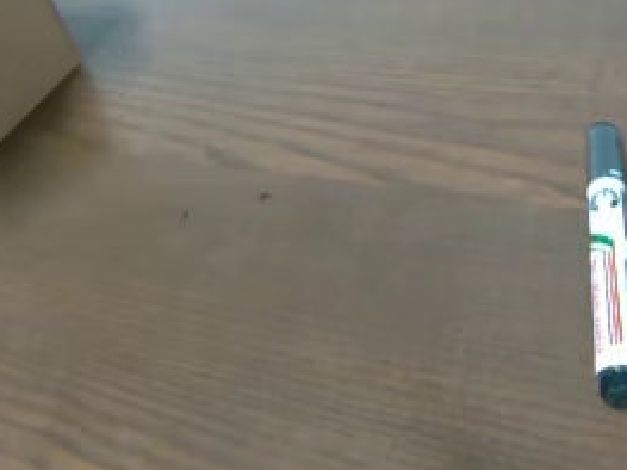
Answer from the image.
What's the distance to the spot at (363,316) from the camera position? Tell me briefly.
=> About 299 millimeters from the camera.
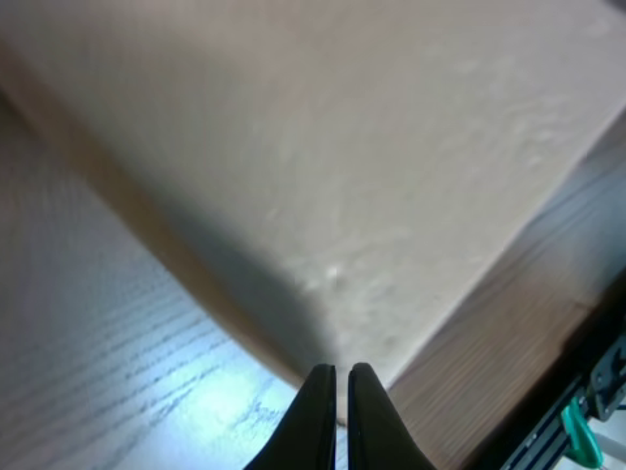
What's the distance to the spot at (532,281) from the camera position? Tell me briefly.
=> About 352 millimeters from the camera.
